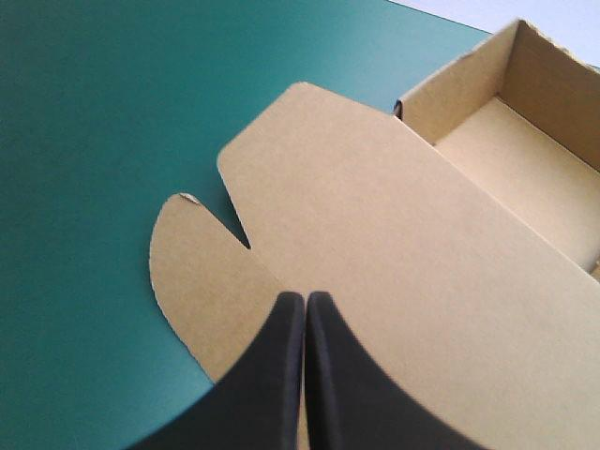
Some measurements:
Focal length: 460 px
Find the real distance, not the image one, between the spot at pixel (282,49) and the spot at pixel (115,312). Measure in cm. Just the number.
34.8
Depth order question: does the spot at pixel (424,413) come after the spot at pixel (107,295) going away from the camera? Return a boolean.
False
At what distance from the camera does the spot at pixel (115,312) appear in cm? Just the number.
40.7
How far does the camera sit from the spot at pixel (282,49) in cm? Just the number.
55.8
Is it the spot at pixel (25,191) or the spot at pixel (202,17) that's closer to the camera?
spot at pixel (25,191)
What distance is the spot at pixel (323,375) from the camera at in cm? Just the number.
8.1
